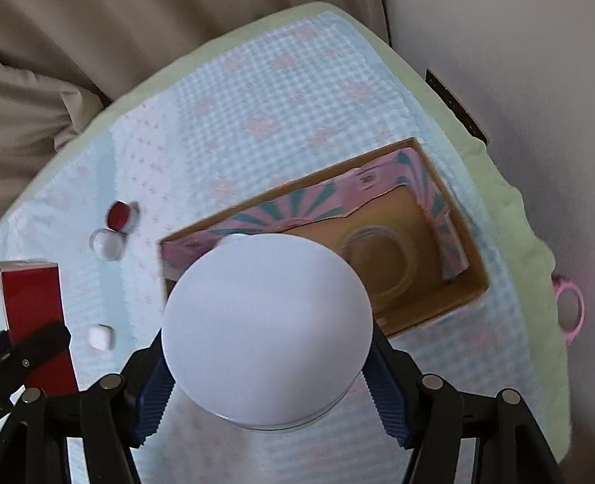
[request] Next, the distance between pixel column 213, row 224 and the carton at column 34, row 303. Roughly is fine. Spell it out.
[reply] Twenty-one centimetres
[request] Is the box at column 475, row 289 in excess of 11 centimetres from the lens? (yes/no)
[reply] Yes
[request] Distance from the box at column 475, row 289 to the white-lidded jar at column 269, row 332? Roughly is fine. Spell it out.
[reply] Twenty-three centimetres
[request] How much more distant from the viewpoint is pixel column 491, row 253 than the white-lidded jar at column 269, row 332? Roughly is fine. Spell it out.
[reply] Twenty-three centimetres
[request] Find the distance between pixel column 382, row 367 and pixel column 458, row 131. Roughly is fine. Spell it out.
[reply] Forty-one centimetres
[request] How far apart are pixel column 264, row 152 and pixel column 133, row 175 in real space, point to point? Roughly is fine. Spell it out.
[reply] Twenty-seven centimetres
